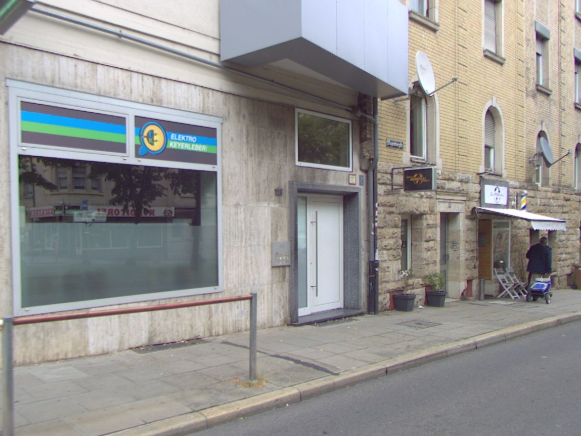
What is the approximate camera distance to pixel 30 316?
5477 mm

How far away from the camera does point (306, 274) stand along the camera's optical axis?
970cm

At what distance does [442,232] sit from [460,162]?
72.6 inches

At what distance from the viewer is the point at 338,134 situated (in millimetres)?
11071

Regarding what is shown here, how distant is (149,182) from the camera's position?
10.4 meters

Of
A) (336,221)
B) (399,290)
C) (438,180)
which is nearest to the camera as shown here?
(336,221)

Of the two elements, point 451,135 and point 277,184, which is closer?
point 277,184

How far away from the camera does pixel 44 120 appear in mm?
5730

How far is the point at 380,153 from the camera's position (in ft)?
34.9

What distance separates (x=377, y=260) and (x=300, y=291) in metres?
2.04

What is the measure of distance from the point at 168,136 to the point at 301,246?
3.62m

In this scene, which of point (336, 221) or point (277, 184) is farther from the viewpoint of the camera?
point (336, 221)

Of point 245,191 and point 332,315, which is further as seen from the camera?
point 332,315

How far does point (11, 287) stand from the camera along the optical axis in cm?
533

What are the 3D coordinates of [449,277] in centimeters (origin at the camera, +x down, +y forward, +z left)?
(157, 1426, -421)

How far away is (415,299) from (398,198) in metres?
2.23

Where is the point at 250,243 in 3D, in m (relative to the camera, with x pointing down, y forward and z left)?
(0.40, 8.27, 0.68)

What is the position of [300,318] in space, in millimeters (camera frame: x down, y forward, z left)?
(1709, 8922, -152)

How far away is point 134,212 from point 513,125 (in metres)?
12.0

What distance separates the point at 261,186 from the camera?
27.8 ft

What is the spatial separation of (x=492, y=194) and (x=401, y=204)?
4.55 metres

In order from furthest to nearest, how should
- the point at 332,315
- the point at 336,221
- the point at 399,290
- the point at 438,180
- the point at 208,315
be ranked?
the point at 438,180
the point at 399,290
the point at 336,221
the point at 332,315
the point at 208,315

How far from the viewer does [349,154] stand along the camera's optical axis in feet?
34.5
